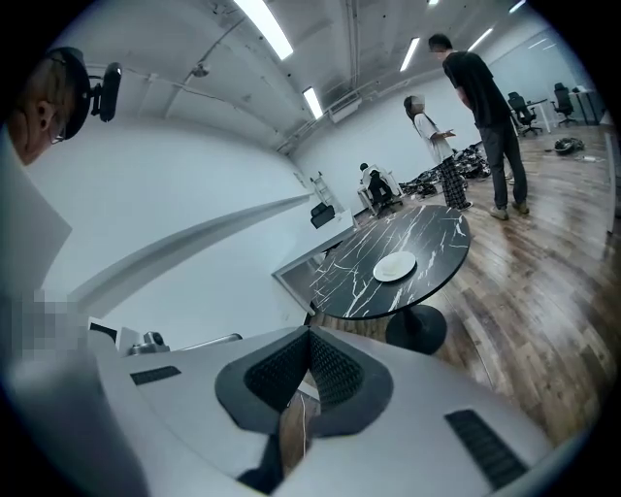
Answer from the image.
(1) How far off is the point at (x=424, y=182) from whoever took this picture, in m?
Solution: Close to 2.810m.
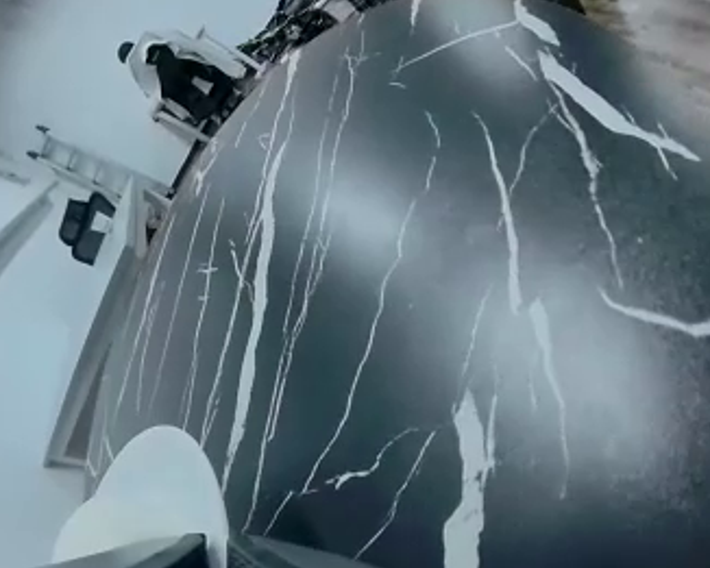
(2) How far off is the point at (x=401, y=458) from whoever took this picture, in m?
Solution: Close to 0.120m.
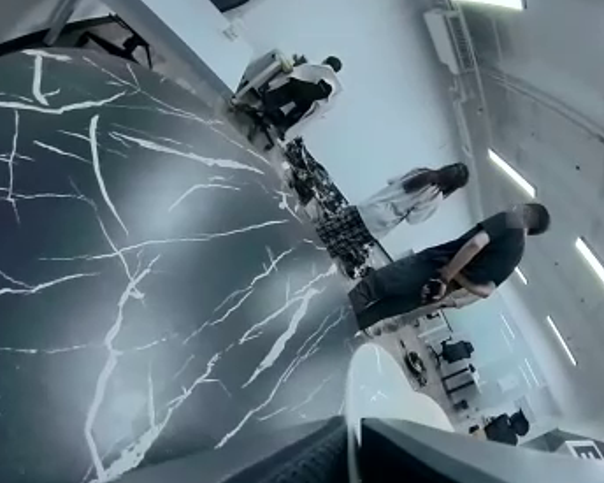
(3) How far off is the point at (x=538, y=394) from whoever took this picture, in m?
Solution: Close to 3.733m.
